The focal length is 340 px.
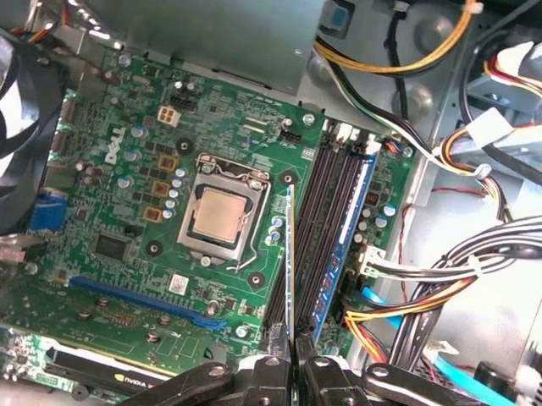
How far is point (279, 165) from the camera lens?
235mm

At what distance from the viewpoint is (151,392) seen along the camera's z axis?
0.275 feet

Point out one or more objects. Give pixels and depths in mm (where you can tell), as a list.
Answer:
- blue stick (343, 229): 220 mm
- CPU socket (222, 212): 230 mm
- motherboard (128, 212): 235 mm
- ram (292, 263)

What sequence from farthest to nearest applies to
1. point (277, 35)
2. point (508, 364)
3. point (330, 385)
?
point (508, 364) → point (277, 35) → point (330, 385)

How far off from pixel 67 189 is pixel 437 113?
0.888ft

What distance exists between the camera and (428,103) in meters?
0.24

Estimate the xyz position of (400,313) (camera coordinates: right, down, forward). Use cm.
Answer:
(7.6, 6.1, 19.4)

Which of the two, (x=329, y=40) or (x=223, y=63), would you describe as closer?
(x=223, y=63)

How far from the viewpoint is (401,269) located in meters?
0.20

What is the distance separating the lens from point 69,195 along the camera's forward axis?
23.3 cm

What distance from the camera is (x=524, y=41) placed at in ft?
0.57

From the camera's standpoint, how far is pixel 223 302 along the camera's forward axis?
0.24m

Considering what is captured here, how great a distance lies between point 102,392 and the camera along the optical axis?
24.1cm

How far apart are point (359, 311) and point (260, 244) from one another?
7.9 cm

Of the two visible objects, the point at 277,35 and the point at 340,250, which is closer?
the point at 277,35

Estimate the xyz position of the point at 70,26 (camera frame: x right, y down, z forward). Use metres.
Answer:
(-0.121, -0.110, 0.201)

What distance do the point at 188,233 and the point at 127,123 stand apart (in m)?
0.09

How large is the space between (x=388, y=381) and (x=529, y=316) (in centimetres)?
24.9
